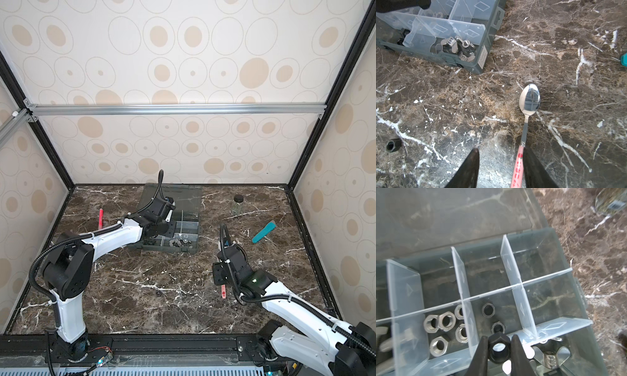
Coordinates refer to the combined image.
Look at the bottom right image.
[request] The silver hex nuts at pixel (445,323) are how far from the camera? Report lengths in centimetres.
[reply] 15.6 cm
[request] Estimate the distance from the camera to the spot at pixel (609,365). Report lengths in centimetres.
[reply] 17.8 cm
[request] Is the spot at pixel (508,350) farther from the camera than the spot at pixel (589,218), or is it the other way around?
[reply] the spot at pixel (589,218)
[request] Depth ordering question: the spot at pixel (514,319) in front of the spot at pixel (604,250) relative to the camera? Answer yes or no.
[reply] yes
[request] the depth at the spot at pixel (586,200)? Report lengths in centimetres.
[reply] 24.0 cm
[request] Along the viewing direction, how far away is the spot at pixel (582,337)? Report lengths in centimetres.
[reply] 15.0 cm
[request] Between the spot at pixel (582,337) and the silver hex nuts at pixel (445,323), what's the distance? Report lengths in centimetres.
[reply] 19.7 cm
